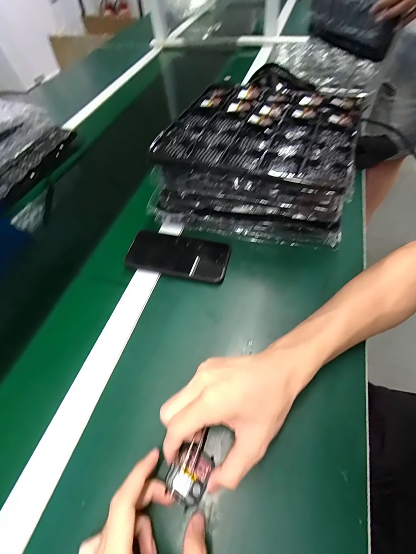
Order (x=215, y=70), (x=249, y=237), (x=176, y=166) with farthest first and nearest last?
(x=215, y=70), (x=249, y=237), (x=176, y=166)

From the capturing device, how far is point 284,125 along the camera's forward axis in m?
0.414

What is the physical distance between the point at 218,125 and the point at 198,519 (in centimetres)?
51.8

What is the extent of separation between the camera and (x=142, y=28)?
1.048 m

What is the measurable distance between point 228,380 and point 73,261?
2.343ft

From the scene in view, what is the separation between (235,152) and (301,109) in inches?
6.46

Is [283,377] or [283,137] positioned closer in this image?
[283,377]

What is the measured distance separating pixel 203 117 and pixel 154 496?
518 mm

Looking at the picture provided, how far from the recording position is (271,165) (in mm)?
357

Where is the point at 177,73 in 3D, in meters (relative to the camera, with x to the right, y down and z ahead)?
(-0.140, -0.925, 1.183)

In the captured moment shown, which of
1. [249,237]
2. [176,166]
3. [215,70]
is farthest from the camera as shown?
[215,70]

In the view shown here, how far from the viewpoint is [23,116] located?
0.600 m

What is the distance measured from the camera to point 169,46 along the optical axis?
109.3 cm

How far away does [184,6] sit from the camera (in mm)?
1342

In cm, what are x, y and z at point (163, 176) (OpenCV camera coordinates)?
(-6.9, -15.5, 40.1)

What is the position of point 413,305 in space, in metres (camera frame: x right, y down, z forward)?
(0.242, 0.033, 0.306)

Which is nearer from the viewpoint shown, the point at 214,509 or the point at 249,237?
the point at 214,509

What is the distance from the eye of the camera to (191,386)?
0.258 m

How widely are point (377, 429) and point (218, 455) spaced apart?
30.6cm

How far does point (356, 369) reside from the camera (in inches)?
12.07

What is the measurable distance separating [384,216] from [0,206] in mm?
1072

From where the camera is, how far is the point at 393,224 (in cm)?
88.6
